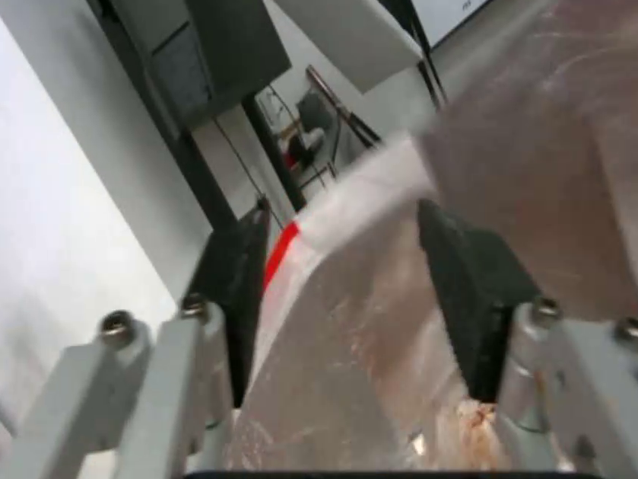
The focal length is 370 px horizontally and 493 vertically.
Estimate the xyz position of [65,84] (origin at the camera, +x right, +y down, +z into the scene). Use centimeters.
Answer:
(-46.5, -21.3, 66.8)

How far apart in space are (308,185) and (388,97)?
1.221 m

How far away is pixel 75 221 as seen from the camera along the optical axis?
0.706 metres

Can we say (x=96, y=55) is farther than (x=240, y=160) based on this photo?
No

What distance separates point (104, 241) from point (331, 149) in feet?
5.112

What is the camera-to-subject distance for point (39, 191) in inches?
27.29

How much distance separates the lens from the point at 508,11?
94.73 inches

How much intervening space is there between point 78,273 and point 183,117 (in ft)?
1.049

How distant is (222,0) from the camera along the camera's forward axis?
1005 millimetres

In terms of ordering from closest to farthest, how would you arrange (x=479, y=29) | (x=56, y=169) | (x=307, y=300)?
(x=307, y=300) < (x=56, y=169) < (x=479, y=29)

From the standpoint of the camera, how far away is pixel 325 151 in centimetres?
206.0

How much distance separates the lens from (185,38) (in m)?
0.795

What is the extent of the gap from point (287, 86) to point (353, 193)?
2403 mm

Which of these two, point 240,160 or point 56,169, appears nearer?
point 56,169

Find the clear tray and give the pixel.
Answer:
(361, 352)

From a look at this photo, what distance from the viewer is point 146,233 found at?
2.399 ft

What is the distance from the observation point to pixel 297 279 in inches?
8.16

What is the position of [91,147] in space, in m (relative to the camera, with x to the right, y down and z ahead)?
(-0.422, -0.128, 0.679)
